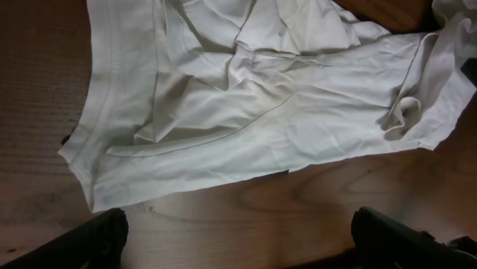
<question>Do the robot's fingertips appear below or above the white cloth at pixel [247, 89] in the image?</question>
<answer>below</answer>
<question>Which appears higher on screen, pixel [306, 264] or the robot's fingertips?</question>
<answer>the robot's fingertips</answer>
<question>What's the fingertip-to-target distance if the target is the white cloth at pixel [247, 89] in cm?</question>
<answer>17.7 cm</answer>
